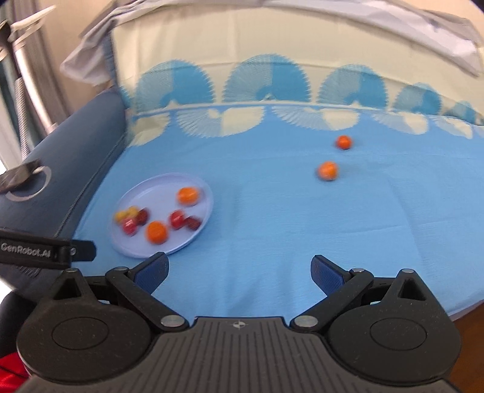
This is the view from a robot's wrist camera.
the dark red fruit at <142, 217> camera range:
15 in
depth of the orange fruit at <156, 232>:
14 in
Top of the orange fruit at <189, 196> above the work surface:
1 in
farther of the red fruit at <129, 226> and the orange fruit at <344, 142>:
the orange fruit
